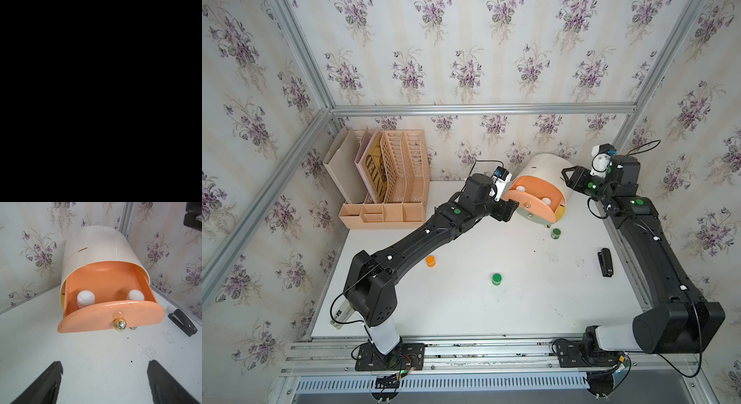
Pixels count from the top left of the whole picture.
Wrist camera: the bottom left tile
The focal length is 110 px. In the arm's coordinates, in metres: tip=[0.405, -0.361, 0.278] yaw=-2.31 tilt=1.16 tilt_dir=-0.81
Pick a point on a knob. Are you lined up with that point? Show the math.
Knob: pixel (119, 324)
Where the gripper would land if it went straight down: (91, 390)
Offset right in the picture ≈ 0.034 m
Offset up in the picture ≈ 0.072 m
Picture right, in the arm's axes = (cos(yaw), sin(yaw)) = (cos(-2.31), sin(-2.31)) = (-0.674, -0.739)
Picture up, in the arm's axes = (-sin(yaw), cos(yaw)) = (0.739, -0.674)
Move = offset right × picture right + offset up × picture up = 0.034 × (-0.674, -0.739) + 0.072 × (0.739, -0.674) = (0.030, -0.074) m
Goal = tip + move = (0.405, -0.361) + (0.030, -0.074) = (0.435, -0.435) m
Length of the move = √(0.030² + (-0.074)²) = 0.080 m
Lined up (within 0.02 m)? 0.080 ≥ 0.02, so no
